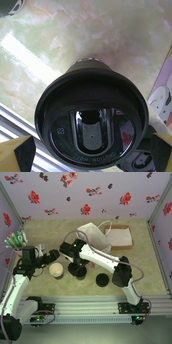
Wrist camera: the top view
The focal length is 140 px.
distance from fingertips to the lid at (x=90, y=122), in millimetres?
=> 14 millimetres.
